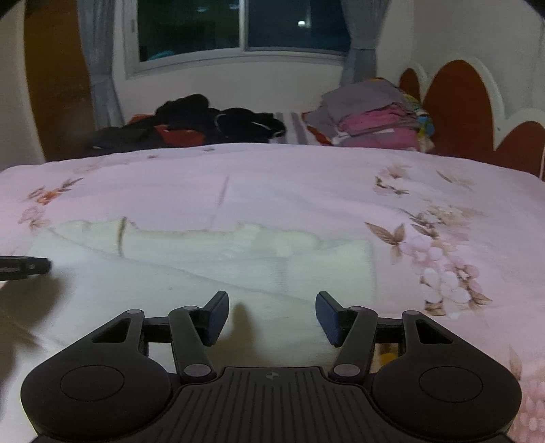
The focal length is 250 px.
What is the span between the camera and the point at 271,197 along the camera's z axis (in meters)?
0.302

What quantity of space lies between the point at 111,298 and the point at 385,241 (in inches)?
10.82

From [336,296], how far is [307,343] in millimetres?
47

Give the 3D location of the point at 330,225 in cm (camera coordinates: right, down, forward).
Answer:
(6.3, -1.1, 26.8)

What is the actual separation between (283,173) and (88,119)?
212.4 cm

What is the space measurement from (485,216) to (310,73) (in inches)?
64.78

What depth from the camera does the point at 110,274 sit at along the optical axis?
204 mm

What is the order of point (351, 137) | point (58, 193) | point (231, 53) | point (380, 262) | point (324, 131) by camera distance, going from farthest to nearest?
point (231, 53) > point (324, 131) > point (351, 137) > point (58, 193) > point (380, 262)

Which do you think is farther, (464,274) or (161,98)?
(161,98)

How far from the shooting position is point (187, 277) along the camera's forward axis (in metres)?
0.203

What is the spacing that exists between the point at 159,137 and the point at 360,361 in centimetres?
117.9

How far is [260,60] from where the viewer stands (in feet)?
4.771

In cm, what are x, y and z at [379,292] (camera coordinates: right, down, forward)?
(9.4, 4.9, 20.6)

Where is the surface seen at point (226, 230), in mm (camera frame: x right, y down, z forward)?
(-47, -6, 258)

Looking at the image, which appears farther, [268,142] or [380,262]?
[268,142]

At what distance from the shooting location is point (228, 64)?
145.1cm

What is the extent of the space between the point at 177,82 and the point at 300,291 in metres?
1.863

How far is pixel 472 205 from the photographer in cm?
30.6

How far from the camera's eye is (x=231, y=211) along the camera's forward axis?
281mm

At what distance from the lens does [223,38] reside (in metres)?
1.358

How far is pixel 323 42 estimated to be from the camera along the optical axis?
1384 millimetres

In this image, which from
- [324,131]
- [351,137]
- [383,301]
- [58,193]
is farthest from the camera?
[324,131]
